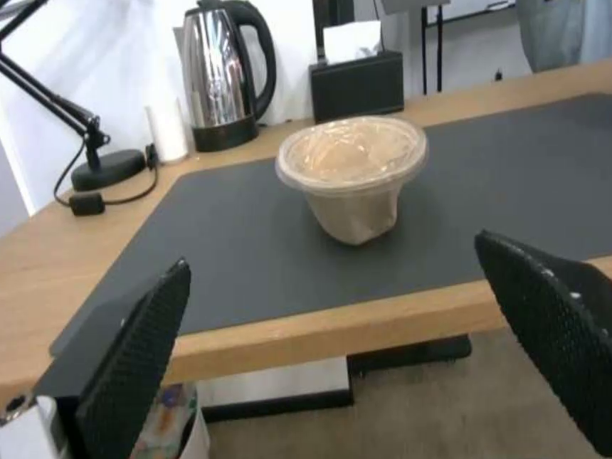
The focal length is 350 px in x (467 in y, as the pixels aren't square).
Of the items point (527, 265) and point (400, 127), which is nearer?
point (527, 265)

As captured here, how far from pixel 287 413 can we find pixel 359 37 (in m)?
0.994

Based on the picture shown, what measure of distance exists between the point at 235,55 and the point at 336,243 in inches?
19.32

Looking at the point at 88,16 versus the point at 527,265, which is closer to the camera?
the point at 527,265

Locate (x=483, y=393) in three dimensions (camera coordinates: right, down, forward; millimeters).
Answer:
(630, 437, 1238)

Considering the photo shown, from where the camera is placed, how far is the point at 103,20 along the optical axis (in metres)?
0.804

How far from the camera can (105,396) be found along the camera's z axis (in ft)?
0.238

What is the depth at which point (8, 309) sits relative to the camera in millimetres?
357

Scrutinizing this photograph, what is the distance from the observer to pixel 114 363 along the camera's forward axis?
0.250ft

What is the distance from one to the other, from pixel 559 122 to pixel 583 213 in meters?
0.273

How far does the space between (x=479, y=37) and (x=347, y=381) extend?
94.40 inches

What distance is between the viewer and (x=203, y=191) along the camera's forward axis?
0.544 meters

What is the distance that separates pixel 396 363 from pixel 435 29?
2.111 metres

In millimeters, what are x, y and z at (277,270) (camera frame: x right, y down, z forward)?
(-27, 30, 330)

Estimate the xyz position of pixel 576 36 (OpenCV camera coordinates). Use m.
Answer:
(0.832, -0.445, 1.064)

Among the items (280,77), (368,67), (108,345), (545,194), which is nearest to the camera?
(108,345)

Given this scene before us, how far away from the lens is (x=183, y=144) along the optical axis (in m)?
0.714

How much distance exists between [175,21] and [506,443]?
1308 mm

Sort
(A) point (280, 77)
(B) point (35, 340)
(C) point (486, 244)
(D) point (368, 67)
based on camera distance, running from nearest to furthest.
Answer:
(C) point (486, 244) < (B) point (35, 340) < (D) point (368, 67) < (A) point (280, 77)

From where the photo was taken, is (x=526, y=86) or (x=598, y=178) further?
(x=526, y=86)

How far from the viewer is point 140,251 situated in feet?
1.342

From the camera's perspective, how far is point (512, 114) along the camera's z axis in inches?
23.72

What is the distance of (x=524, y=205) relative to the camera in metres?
0.341
